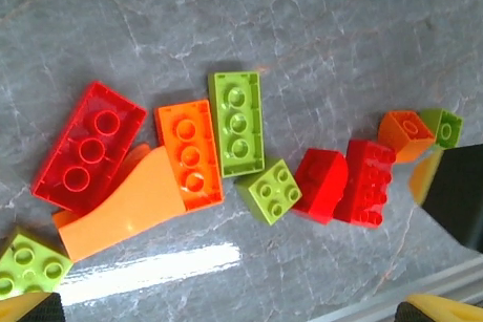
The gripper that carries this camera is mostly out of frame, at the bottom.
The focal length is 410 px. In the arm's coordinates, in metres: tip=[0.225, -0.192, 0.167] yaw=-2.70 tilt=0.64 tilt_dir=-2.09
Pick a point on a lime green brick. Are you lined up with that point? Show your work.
Lime green brick: pixel (29, 267)
Spot straight below the gripper: (97, 210)
Gap right in the image ~ -0.032 m
Gap up in the image ~ -0.027 m
Image right, in the arm's axes = (cos(yaw), sin(yaw)) = (cos(-2.70), sin(-2.70)) = (-0.904, -0.427)
Image up, in the arm's axes = (-sin(yaw), cos(yaw)) = (0.427, -0.904)
Move = gap right * image right + gap up * image up = -0.032 * (-0.904, -0.427) + (-0.027) * (0.427, -0.904) = (0.017, 0.038) m
Target = tip + move = (0.225, -0.192) + (0.017, 0.038) = (0.242, -0.154) m
Distance to move = sqrt(0.017**2 + 0.038**2) = 0.042 m
Lined up (within 0.02 m)? 0.042 >= 0.02, so no
